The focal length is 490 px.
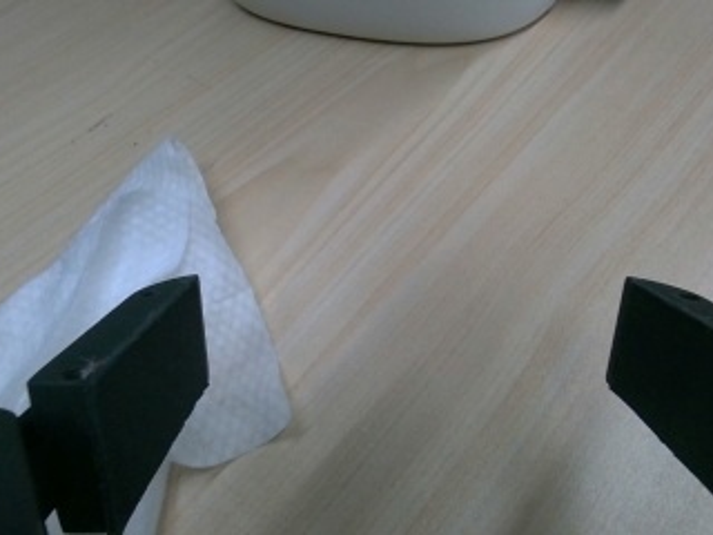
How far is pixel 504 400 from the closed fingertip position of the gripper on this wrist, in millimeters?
42

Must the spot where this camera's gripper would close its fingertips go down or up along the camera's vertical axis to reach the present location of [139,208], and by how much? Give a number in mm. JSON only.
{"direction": "up", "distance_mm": 26}

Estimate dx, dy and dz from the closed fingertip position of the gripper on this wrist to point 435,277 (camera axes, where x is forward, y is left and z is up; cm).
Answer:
(3.8, -1.3, 0.4)

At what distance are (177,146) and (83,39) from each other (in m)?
0.145

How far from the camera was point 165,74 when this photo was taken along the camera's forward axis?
0.744ft

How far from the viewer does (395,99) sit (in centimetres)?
19.7

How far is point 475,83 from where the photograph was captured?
0.197 m

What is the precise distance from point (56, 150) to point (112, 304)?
0.112 metres

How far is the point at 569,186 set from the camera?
0.536ft

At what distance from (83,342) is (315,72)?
0.173 meters

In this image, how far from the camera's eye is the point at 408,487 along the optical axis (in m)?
0.120

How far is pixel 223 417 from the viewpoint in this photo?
132 mm

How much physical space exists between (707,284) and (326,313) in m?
0.113

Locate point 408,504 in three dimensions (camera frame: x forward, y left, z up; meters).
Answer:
(0.118, -0.013, -0.058)

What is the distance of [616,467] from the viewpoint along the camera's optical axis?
0.382ft

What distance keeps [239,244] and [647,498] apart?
137 mm

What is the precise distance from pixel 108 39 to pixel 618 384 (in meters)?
0.278

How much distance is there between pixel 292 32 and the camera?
232mm

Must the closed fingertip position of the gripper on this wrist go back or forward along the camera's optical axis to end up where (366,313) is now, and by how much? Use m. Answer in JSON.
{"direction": "forward", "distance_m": 0.034}

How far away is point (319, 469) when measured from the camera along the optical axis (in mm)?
126

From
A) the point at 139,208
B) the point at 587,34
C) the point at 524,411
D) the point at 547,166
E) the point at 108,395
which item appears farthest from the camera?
the point at 587,34

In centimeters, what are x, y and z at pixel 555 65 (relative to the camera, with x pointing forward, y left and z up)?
(19.7, -8.2, 8.3)

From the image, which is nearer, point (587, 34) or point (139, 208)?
point (139, 208)

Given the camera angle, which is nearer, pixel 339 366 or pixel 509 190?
pixel 339 366

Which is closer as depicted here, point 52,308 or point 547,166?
point 52,308

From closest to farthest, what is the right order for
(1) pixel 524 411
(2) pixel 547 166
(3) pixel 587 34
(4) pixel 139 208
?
1. (1) pixel 524 411
2. (4) pixel 139 208
3. (2) pixel 547 166
4. (3) pixel 587 34

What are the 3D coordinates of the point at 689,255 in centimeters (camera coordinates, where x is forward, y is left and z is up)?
(14.4, -10.1, 0.4)
